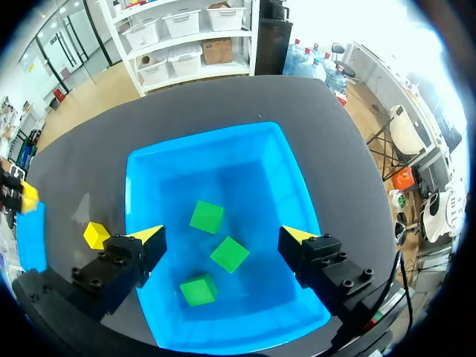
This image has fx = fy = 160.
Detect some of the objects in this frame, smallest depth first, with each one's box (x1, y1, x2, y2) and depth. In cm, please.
1. green cube: [180, 274, 217, 306]; 12.6 cm
2. green cube: [210, 237, 249, 273]; 14.1 cm
3. green cube: [190, 201, 224, 234]; 15.8 cm
4. blue plastic bin: [125, 123, 330, 354]; 20.9 cm
5. large water bottle: [325, 65, 347, 94]; 89.6 cm
6. large water bottle: [322, 52, 336, 73]; 89.7 cm
7. large water bottle: [294, 58, 327, 82]; 90.9 cm
8. large water bottle: [289, 48, 312, 76]; 100.0 cm
9. large water bottle: [283, 39, 304, 75]; 100.7 cm
10. white storage bin: [168, 42, 202, 77]; 102.5 cm
11. white storage bin: [137, 50, 170, 84]; 106.1 cm
12. cardboard box: [202, 38, 232, 65]; 111.1 cm
13. white metal shelf: [142, 57, 250, 92]; 123.4 cm

